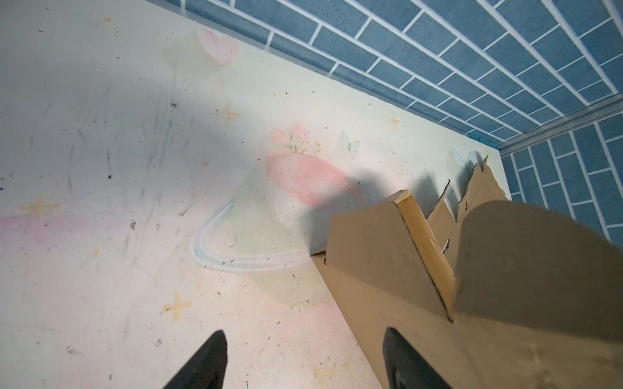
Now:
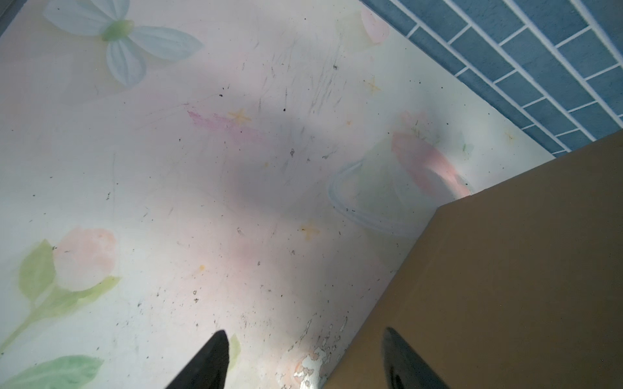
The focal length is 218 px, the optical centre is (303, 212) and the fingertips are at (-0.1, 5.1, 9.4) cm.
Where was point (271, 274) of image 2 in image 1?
[131, 381]
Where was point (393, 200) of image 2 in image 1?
[279, 231]
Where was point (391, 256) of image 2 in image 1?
[291, 291]
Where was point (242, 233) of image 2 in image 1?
[76, 352]
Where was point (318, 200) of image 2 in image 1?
[181, 267]
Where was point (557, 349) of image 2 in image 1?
out of view
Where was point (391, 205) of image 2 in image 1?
[278, 236]
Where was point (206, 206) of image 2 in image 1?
[8, 340]
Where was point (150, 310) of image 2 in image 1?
out of view
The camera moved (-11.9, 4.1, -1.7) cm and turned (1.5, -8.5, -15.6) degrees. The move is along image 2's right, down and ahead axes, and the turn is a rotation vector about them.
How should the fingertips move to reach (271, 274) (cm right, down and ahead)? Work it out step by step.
Match in image 1: (131, 381)
Lens distortion: small
With the camera's turn undone = (131, 381) rotated by (-1.5, 8.5, 15.6) degrees = (141, 327)
Disparity in x = 141 - 271 = -130 px
Pixels from centre = 141 - 303 = -162 px
Depth = (focal length * move right - pixels from centre * move ahead) / disparity = (218 * (-11.9) - (-162) * (-1.7)) / (-130) = (-2594.2 - 275.4) / (-130) = -2869.6 / (-130) = 22.1 cm
Right of the camera ≈ -3.2 cm
Down from the camera ≈ 5.8 cm
Offset = (right, down, depth) - fingertips = (-3.2, 5.8, 22.1) - (-0.1, 5.1, 9.4) = (-3.1, 0.7, 12.7) cm
Is that point where the fingertips would close? no
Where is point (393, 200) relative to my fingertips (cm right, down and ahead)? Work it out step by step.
Match in image 1: (279, 231)
Lens distortion: small
With the camera's turn undone = (279, 231) rotated by (-1.5, 8.5, 15.6) degrees = (306, 234)
Disparity in x = 306 - 393 = -87 px
Pixels from centre = 306 - 303 = 3 px
Depth = (focal length * move right - pixels from centre * move ahead) / disparity = (218 * (-11.9) - 3 * (-1.7)) / (-87) = (-2594.2 - (-5.1)) / (-87) = -2589.1 / (-87) = 29.8 cm
Right of the camera ≈ 12.3 cm
Down from the camera ≈ -1.4 cm
Offset = (right, down, depth) - fingertips = (12.3, -1.4, 29.8) - (-0.1, 5.1, 9.4) = (12.4, -6.5, 20.4) cm
Is that point where the fingertips would close? no
